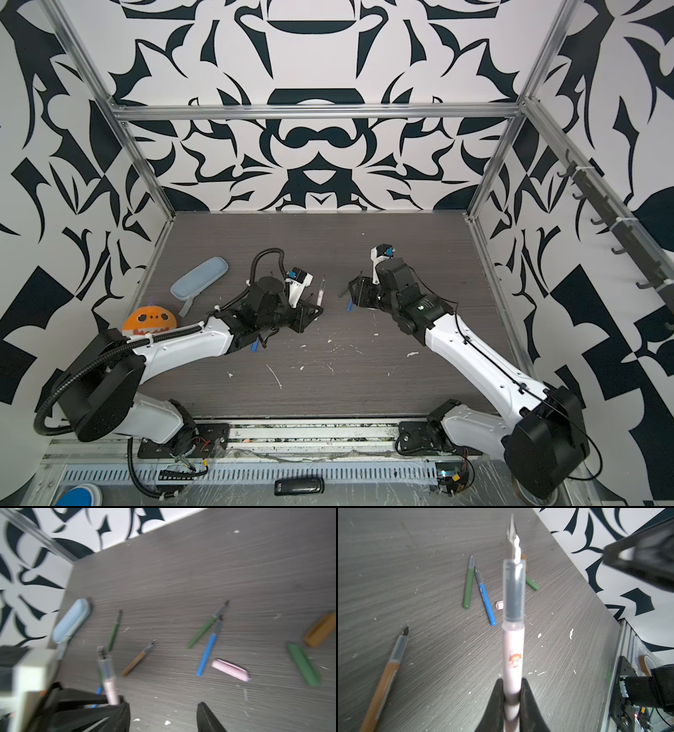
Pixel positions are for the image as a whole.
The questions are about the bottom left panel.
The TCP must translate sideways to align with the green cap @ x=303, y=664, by eight inches to the right.
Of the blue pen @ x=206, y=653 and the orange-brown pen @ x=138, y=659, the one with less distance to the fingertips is the blue pen.
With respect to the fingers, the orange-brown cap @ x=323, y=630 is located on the right.
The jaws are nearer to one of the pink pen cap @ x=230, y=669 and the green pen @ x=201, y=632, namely the pink pen cap.
